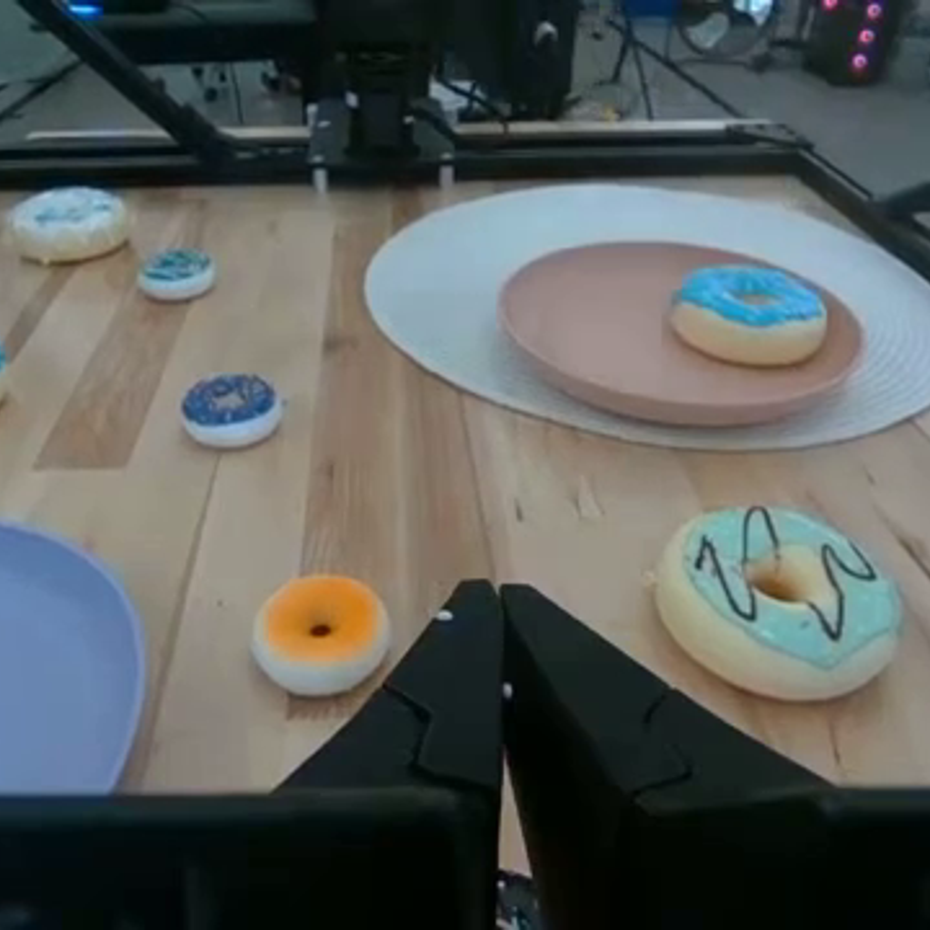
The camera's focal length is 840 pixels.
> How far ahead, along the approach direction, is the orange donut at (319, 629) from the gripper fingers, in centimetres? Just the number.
16.7
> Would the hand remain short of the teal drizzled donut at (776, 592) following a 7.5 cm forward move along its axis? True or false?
true
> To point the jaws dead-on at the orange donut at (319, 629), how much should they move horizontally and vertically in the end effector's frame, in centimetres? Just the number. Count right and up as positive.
(-4.5, -10.3)
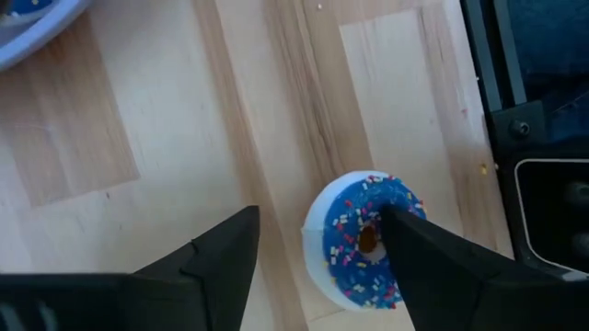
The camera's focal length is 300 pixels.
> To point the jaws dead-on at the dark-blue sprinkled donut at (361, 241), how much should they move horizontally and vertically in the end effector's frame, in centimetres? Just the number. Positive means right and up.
(1.1, -0.1)
